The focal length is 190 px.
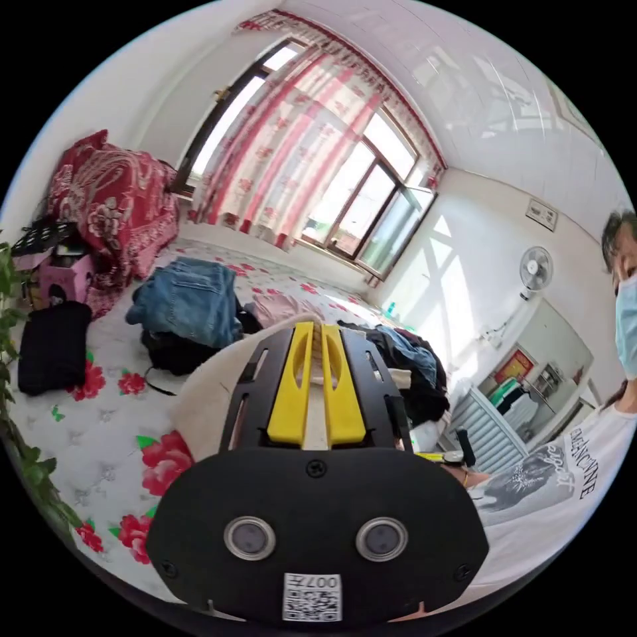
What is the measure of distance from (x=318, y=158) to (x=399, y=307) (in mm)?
2257

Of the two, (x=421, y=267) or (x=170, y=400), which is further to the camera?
(x=421, y=267)

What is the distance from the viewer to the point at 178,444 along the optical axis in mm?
320

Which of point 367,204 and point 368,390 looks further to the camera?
point 367,204

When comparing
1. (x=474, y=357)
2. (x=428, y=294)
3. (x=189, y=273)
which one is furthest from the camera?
(x=428, y=294)

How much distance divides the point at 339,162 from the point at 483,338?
2651 millimetres

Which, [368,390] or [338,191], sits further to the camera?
[338,191]

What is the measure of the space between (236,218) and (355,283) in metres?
1.966

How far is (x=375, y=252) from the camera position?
9.504ft

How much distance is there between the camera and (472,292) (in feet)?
6.318

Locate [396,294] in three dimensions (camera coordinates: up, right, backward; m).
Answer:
(0.448, 1.190, -2.735)

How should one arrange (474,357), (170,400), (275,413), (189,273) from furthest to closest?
(474,357) > (189,273) > (170,400) > (275,413)

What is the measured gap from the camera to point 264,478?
4.2 centimetres

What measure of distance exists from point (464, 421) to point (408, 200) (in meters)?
3.417

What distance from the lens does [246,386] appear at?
0.076 m

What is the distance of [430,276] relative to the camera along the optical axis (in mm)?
2354

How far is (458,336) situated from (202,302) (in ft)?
8.772

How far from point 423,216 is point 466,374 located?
2.360m

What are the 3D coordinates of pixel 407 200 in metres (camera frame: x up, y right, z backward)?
(2.047, 1.451, -2.505)

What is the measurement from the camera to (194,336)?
1.452ft

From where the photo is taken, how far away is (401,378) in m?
1.019

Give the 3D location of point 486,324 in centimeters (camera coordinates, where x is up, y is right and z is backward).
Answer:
(-1.4, 208.6, -178.2)

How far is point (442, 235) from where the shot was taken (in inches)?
86.32
